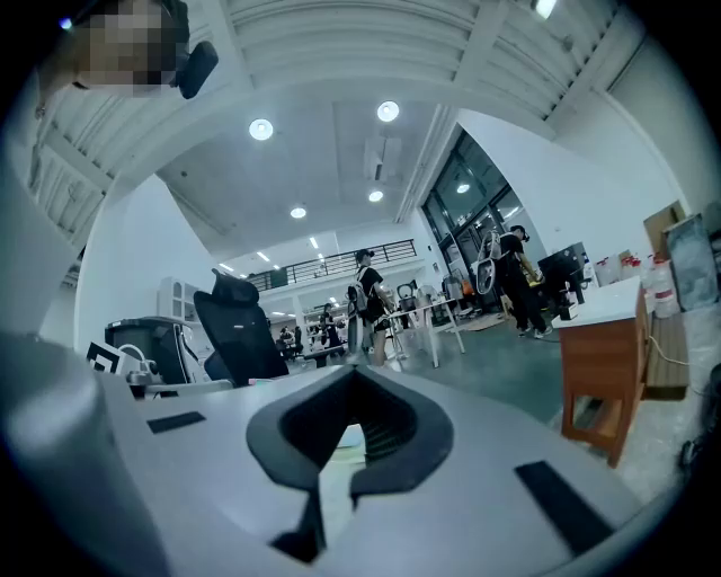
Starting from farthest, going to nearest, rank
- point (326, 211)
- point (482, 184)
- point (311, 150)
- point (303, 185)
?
point (326, 211) → point (303, 185) → point (311, 150) → point (482, 184)

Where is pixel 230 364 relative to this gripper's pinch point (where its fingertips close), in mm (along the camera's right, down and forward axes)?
(-486, 257, 425)

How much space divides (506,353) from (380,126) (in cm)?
549.0

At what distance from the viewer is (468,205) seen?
385.3 centimetres

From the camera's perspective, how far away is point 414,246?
22.211 feet

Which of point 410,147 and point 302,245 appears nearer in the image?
point 410,147

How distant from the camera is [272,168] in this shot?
425.1 centimetres

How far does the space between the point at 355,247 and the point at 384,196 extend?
2312 millimetres

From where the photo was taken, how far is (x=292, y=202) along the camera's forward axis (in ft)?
18.618

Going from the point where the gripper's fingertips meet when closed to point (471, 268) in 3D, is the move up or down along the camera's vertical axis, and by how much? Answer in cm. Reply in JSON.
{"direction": "up", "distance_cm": 51.0}

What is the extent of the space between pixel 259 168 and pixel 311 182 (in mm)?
1714

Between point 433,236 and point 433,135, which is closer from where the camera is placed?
point 433,135

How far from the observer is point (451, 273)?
525.7 cm

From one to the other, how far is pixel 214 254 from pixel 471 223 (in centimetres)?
973.9

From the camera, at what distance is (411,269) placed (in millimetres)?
6526

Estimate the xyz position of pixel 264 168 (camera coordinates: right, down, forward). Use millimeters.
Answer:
(-2818, -3487, 4157)

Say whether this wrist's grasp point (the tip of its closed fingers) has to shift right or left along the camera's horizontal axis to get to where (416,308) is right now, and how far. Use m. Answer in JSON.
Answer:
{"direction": "right", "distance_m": 0.827}

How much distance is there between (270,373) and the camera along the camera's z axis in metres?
0.737

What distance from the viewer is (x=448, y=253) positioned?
17.408 ft

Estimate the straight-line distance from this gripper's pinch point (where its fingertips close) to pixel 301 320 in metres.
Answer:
6.304

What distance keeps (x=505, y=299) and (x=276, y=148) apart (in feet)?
21.698

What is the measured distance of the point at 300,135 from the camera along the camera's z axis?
11.839ft

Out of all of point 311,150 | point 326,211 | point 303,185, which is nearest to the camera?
point 311,150

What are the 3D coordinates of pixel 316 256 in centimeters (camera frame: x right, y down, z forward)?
(-172.3, -115.0, 682.2)

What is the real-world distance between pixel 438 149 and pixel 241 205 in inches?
257.41

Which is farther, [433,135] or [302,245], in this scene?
[302,245]

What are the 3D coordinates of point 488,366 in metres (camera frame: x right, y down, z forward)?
(1.297, 0.822, 1.353)
